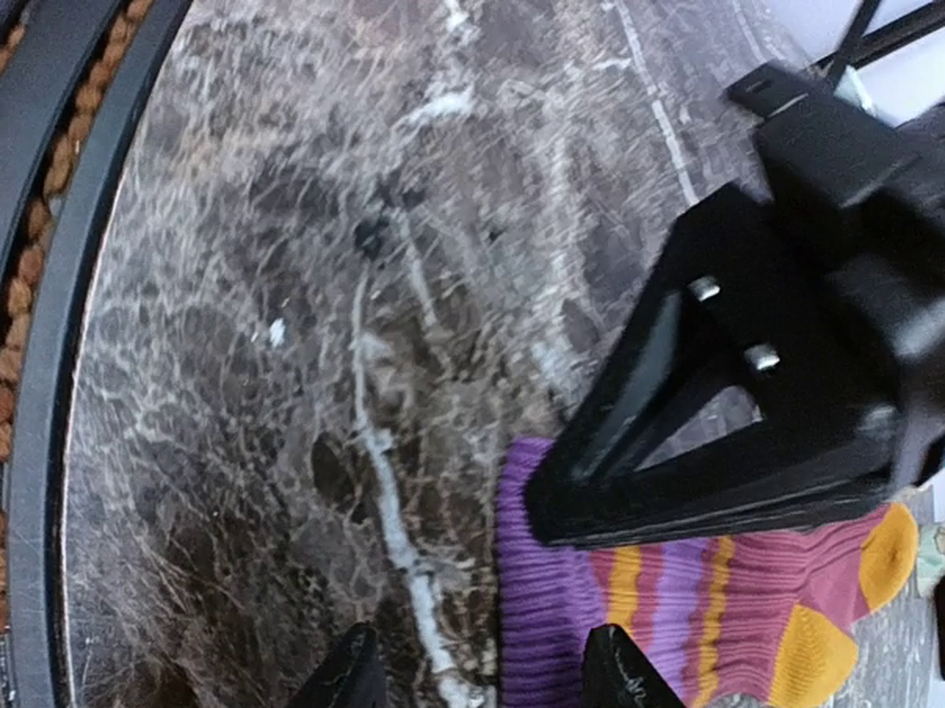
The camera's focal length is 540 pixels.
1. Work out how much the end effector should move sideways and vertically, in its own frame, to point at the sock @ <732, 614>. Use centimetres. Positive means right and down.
(8.6, 5.9)
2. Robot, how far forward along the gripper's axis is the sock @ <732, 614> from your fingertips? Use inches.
2.0
